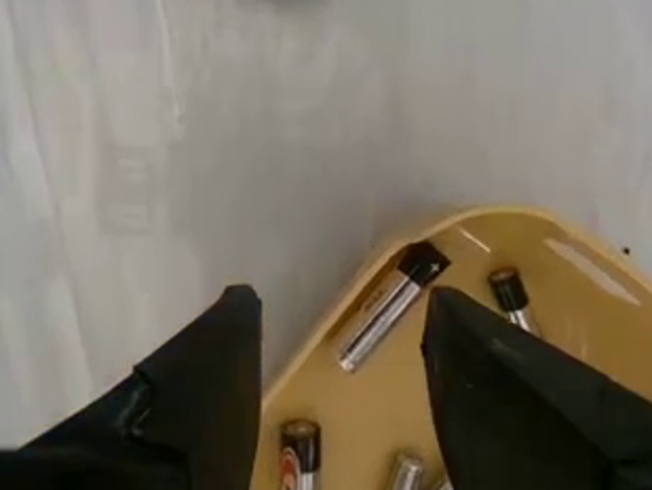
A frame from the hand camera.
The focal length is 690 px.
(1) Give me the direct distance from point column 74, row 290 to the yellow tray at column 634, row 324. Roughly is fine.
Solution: 178 mm
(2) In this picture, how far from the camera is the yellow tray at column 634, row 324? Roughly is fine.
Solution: 215 mm
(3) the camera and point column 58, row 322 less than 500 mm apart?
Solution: Yes
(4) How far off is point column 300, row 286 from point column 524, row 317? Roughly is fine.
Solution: 76 mm
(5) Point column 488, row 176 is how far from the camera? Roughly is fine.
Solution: 243 mm
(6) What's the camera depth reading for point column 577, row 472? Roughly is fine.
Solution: 65 mm
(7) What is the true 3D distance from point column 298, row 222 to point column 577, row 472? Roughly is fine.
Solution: 175 mm
